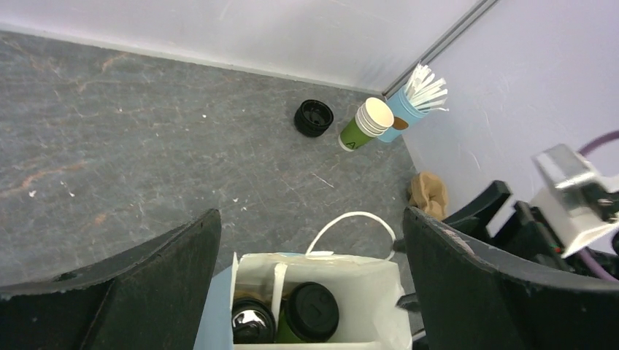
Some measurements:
**how much further does the gripper need to advance to be level with the bag near (360, 278)**
9.7 cm

**In this wrist-cam shot, is the bag near (360, 278) on the left or the right side of the fingers?**
right

